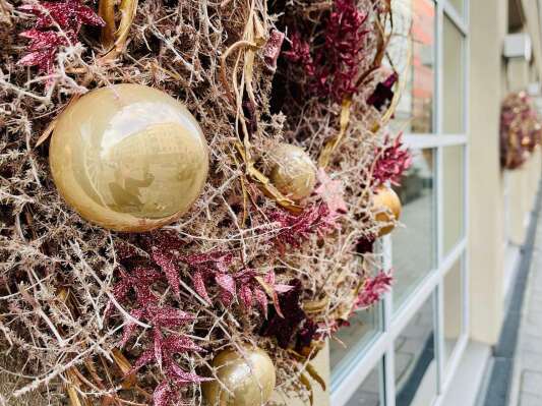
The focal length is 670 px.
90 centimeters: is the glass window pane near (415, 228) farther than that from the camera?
yes

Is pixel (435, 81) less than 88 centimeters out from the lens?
no

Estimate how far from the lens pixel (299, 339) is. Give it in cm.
117.2 centimeters.

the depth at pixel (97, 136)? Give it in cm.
Pixel (97, 136) sits about 93.4 centimeters away.

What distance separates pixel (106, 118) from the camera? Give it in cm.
93.8 centimeters from the camera.

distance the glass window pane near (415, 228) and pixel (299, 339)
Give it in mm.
About 1014 millimeters.

